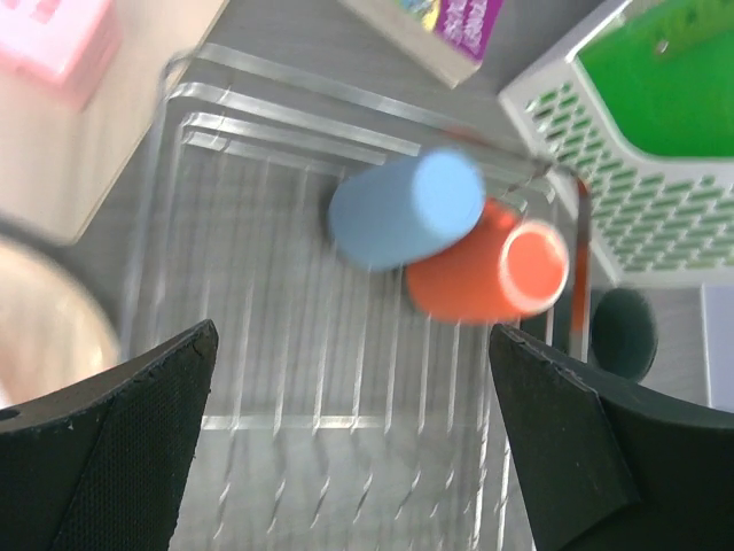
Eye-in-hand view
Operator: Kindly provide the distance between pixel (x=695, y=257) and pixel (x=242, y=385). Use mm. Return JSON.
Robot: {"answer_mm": 417}
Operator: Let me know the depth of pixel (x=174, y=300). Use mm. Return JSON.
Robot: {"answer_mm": 320}
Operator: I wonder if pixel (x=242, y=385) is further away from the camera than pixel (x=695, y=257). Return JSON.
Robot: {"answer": false}
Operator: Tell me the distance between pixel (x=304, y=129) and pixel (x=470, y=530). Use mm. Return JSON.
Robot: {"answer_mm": 387}
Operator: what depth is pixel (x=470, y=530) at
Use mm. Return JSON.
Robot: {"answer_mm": 414}
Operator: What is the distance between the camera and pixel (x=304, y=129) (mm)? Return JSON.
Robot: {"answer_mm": 366}
